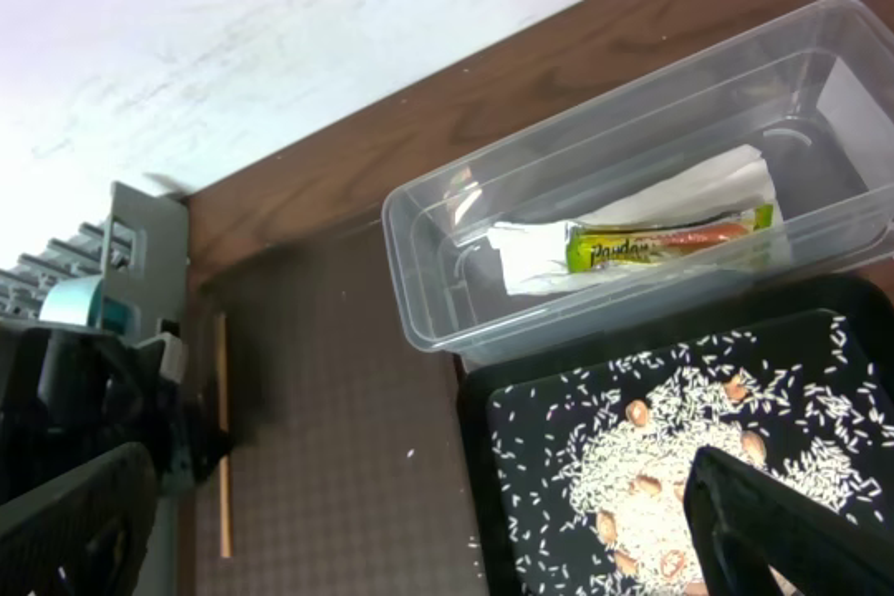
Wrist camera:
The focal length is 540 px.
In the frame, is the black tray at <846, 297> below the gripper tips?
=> No.
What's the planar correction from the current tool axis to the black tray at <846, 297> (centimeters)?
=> 27.1cm to the right / 6.9cm down.
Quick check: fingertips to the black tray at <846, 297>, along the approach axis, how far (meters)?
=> 0.235m.
